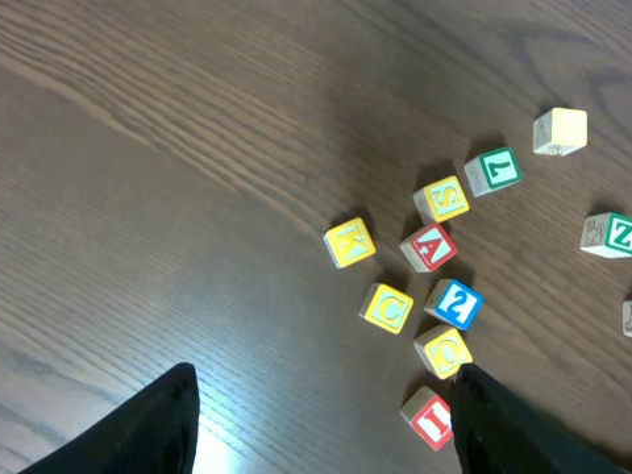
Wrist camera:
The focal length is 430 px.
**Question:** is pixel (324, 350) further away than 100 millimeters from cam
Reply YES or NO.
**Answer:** YES.

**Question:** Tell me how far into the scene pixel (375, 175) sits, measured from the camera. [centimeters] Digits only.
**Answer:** 36.6

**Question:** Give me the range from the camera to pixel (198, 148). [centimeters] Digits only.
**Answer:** 35.9

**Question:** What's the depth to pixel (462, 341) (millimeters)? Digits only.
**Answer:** 324

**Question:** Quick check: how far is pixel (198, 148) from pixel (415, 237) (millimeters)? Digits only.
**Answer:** 193

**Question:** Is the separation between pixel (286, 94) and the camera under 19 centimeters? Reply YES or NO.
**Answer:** NO.

